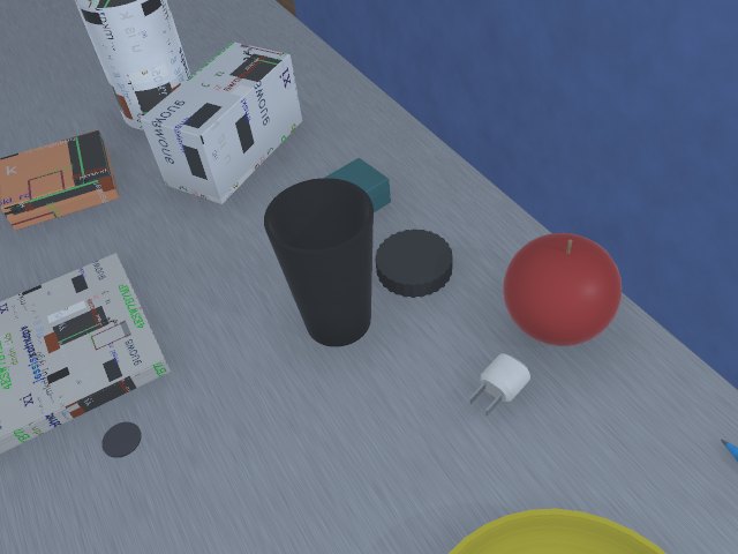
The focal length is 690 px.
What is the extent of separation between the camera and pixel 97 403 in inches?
18.07

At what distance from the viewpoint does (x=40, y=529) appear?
407 mm

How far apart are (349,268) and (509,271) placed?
10.7cm

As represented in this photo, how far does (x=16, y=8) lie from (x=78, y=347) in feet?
2.02

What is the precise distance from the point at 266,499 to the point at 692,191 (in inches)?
20.96

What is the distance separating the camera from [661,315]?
82.6 centimetres

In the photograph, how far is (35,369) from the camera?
0.47 meters

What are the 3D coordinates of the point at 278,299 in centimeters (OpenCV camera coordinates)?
(-6.8, 1.7, 51.2)

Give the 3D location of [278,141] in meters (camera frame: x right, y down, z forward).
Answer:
(-0.084, -0.125, 0.635)

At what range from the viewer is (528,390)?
0.44 meters

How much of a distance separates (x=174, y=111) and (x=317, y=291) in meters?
0.24

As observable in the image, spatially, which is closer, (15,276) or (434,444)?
(434,444)

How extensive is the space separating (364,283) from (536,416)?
0.14 meters

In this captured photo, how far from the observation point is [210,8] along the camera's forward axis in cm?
83.6

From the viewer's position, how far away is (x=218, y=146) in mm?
560

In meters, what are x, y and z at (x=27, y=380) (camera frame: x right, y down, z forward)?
(-0.231, 0.070, 0.464)

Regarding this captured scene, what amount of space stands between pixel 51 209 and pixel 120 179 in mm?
67

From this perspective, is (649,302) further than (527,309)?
Yes

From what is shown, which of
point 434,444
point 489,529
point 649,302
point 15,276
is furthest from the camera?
point 649,302

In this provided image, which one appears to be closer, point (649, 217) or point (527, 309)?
point (527, 309)

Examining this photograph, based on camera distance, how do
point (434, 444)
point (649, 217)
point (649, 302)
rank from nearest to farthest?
point (434, 444), point (649, 217), point (649, 302)

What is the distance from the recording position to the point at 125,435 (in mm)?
442

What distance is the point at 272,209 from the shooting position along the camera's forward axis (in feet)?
1.39
